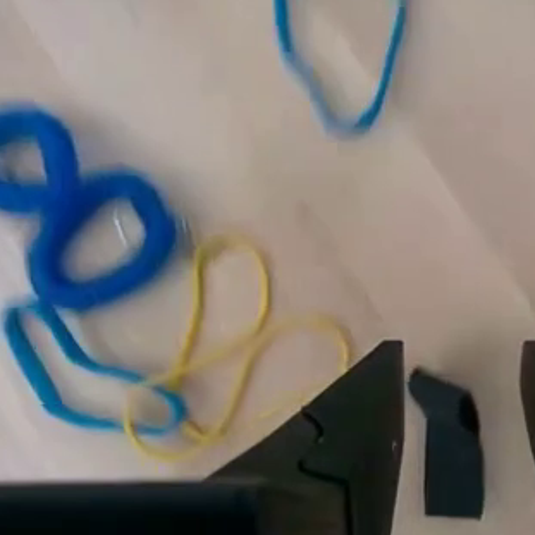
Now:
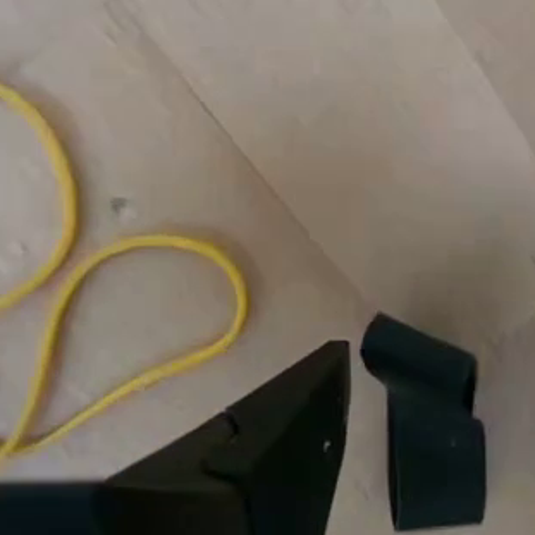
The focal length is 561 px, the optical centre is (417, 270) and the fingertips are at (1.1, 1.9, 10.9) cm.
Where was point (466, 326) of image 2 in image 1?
[472, 381]
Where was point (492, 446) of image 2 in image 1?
[490, 465]
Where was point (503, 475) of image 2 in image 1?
[497, 488]
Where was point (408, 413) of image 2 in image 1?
[436, 435]
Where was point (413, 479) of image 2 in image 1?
[436, 473]
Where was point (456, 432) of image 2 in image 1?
[465, 448]
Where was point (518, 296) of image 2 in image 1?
[504, 363]
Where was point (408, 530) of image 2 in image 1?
[433, 516]
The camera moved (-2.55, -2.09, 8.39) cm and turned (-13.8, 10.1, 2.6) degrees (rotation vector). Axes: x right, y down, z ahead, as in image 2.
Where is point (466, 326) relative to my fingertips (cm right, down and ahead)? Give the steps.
Match in image 1: (472, 381)
Lens distortion: small
Without the rotation = (472, 381) rotated by (13.8, -10.1, -2.6) degrees = (374, 244)
Shift in x = 374 - 466 = -92 px
Pixels from centre = 374 - 417 = -43 px
Depth = (focal length * move right - pixels from centre * move ahead) / shift = (561 * (-2.55) - (-43) * 8.39) / (-92) = (-1430.55 - (-360.77)) / (-92) = -1069.78 / (-92) = 11.6 cm
Right of the camera = (x - centre x) * depth / focal length = (466 - 417) * 11.6 / 561 = 1.0 cm
Down from the camera = (y - centre y) * depth / focal length = (326 - 270) * 11.6 / 561 = 1.2 cm
From the fingertips = (right, down, depth) - fingertips = (1.0, 1.2, 11.6) - (1.1, 1.9, 10.9) = (-0.1, -0.7, 0.7) cm
Between the fingers? maybe
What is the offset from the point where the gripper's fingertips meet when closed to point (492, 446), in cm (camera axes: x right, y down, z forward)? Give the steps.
Match in image 1: (490, 465)
Lens distortion: small
Without the rotation = (490, 465) rotated by (13.8, -10.1, -2.6) degrees = (394, 320)
Shift in y = 320 - 446 = -126 px
Pixels from centre = 320 - 270 = 50 px
Depth = (focal length * move down - pixels from centre * move ahead) / shift = (561 * (-2.09) - 50 * 8.39) / (-126) = (-1172.49 - 419.5) / (-126) = -1591.99 / (-126) = 12.6 cm
Right of the camera = (x - centre x) * depth / focal length = (492 - 417) * 12.6 / 561 = 1.7 cm
Down from the camera = (y - centre y) * depth / focal length = (446 - 270) * 12.6 / 561 = 4.0 cm
From the fingertips = (right, down, depth) - fingertips = (1.7, 4.0, 12.6) - (1.1, 1.9, 10.9) = (0.6, 2.1, 1.7) cm
Between the fingers? no
